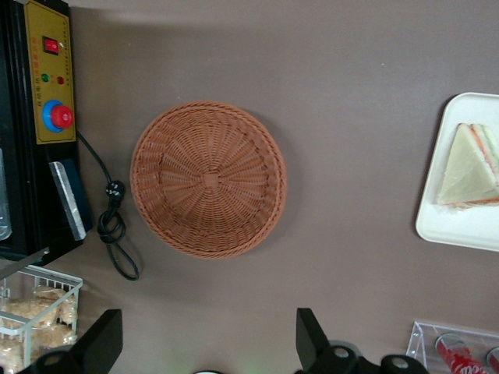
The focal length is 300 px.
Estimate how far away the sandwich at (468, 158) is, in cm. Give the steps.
Real size ≈ 14.4 cm
Edge pixels: (468, 124), (468, 206)
Apparent size = 206 − 124 = 82 px
Depth = focal length × real size / apparent size = 300 × 14.4 / 82 = 52.7 cm
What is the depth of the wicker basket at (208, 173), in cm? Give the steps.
Real size ≈ 28.8 cm
Edge pixels: (208, 101), (208, 258)
Apparent size = 258 − 101 = 157 px
Depth = focal length × real size / apparent size = 300 × 28.8 / 157 = 55.0 cm
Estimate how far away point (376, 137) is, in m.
0.542
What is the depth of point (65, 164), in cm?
57.0
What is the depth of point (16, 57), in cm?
48.0
